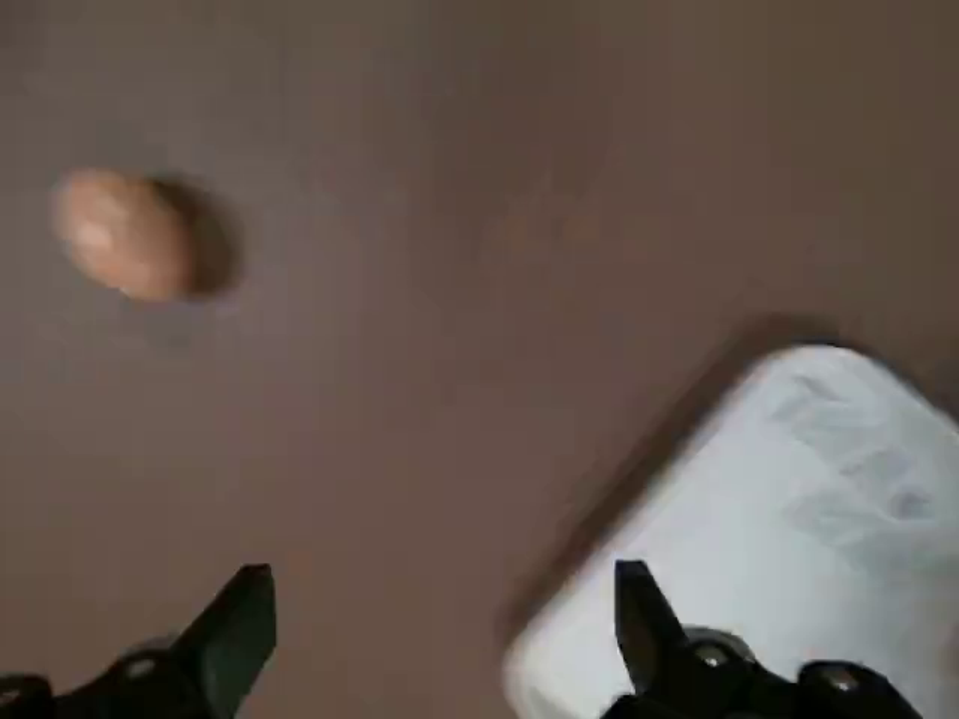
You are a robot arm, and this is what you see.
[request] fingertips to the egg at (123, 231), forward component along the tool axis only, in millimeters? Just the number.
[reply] 89
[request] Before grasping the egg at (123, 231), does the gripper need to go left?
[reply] yes
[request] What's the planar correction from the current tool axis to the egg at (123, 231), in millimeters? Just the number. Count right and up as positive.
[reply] -137, 98
